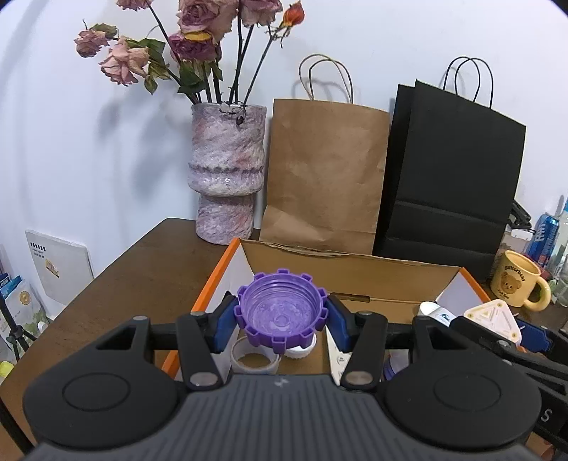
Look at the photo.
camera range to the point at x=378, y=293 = 14.0 in
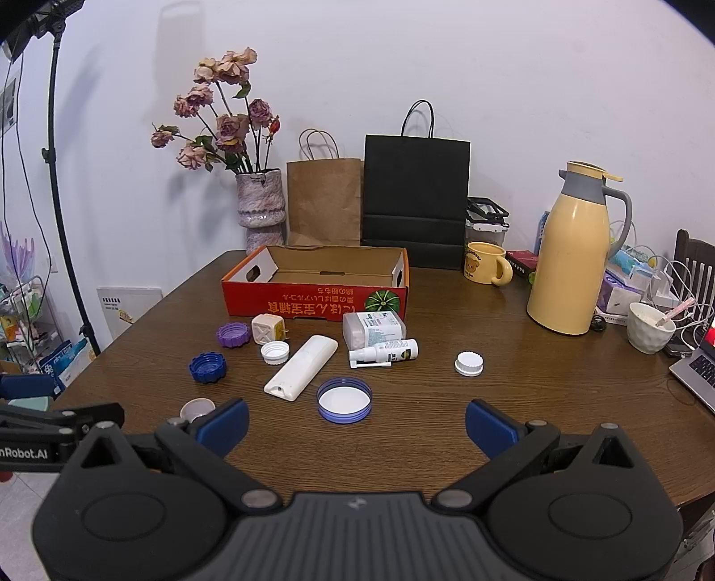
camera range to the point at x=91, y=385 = 15.7 in
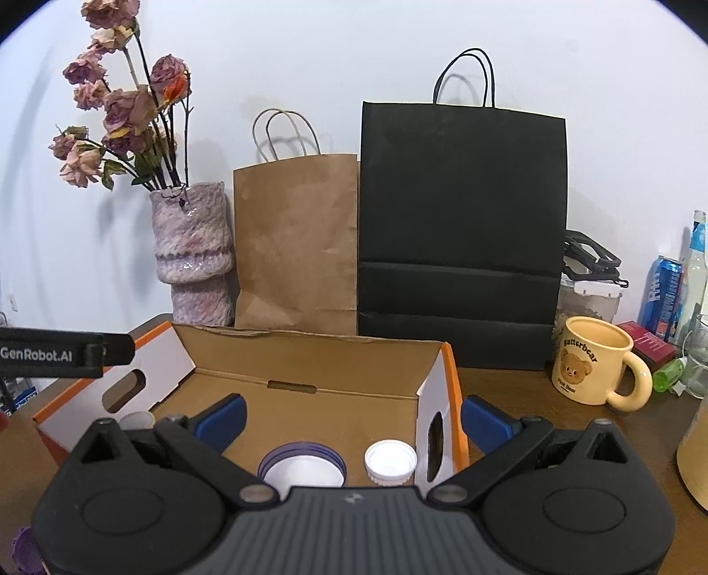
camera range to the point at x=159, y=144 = 14.8 in
